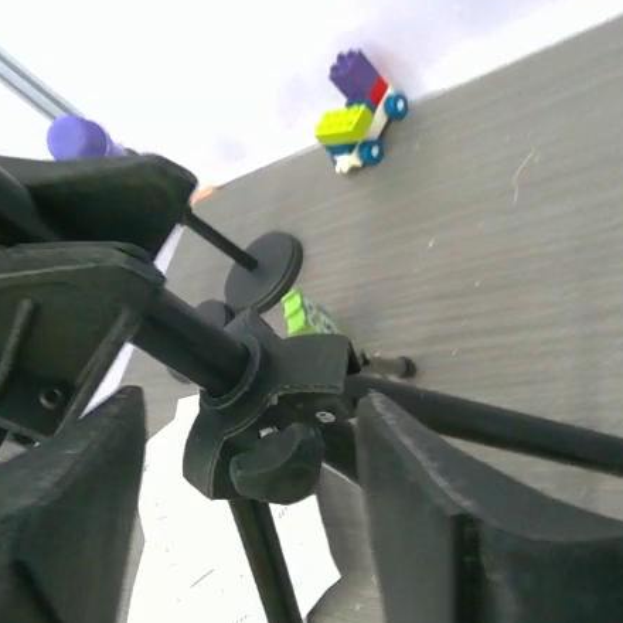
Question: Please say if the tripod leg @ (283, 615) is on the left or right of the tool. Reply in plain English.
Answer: The tripod leg @ (283, 615) is positioned to the gripper's right.

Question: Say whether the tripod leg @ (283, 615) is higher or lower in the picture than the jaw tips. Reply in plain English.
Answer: In the picture, the tripod leg @ (283, 615) appears lower than the jaw tips.

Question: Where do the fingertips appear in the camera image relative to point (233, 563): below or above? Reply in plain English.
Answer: In the camera image, the fingertips are above point (233, 563).

